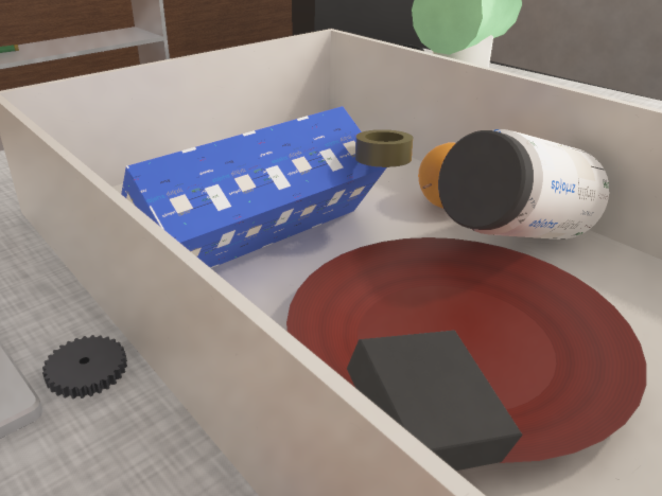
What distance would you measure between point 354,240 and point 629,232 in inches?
9.21

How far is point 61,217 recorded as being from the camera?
0.465 m

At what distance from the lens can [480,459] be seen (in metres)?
0.308

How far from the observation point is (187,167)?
1.497 ft

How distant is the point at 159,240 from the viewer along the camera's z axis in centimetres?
31.3

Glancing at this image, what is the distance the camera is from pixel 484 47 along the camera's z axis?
2.725ft

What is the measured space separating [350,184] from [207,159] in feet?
0.411

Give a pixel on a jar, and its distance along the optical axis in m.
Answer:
[522,186], 0.434 m

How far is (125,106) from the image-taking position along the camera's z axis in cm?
60.6

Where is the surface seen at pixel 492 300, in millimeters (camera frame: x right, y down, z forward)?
(120, 39, 466)

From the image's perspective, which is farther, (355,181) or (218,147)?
(355,181)

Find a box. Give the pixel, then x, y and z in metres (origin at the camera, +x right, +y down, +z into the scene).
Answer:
(436, 395), at (0.052, 0.074, 0.309)

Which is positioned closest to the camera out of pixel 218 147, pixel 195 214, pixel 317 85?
pixel 195 214

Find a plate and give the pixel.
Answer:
[502, 319]

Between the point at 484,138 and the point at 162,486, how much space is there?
31.9 cm

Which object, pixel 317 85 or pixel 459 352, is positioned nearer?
pixel 459 352

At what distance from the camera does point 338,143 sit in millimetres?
530

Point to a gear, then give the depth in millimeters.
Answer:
[85,367], 390 millimeters

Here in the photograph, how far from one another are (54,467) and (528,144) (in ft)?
1.231

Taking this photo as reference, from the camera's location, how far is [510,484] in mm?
331

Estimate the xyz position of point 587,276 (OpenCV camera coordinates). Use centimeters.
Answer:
(20.4, 2.3, 50.5)
